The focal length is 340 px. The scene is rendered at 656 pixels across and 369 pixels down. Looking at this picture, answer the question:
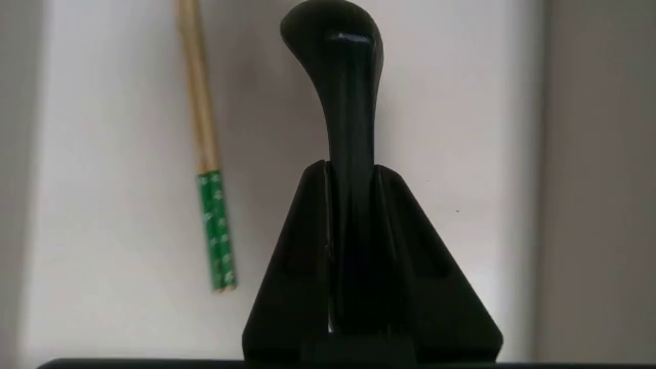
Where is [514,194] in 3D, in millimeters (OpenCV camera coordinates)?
(122, 7, 218)

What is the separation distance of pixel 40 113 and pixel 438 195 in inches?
10.18

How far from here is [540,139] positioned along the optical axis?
20.8 cm

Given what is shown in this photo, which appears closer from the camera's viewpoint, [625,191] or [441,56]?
[625,191]

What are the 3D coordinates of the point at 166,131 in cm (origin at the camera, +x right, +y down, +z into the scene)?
(-10.5, -3.4, 21.8)

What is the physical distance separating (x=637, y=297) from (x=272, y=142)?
0.205m

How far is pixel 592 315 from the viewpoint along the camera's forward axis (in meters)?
0.170

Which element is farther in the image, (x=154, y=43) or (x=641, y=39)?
(x=154, y=43)

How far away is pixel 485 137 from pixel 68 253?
0.278 meters

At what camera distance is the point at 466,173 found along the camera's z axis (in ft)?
0.733

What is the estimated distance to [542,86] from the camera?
0.207 metres

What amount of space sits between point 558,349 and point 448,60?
188 millimetres

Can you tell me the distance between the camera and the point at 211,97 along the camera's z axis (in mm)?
222

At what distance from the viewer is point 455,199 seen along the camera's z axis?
8.78 inches

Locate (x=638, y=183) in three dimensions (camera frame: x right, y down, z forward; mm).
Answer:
(138, 0, 147)

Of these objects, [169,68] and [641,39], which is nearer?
[641,39]

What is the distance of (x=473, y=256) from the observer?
0.222 m

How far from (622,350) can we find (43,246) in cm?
31.8

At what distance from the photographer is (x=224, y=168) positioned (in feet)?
0.723

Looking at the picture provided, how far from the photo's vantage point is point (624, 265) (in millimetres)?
154

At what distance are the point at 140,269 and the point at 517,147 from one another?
25.5 cm
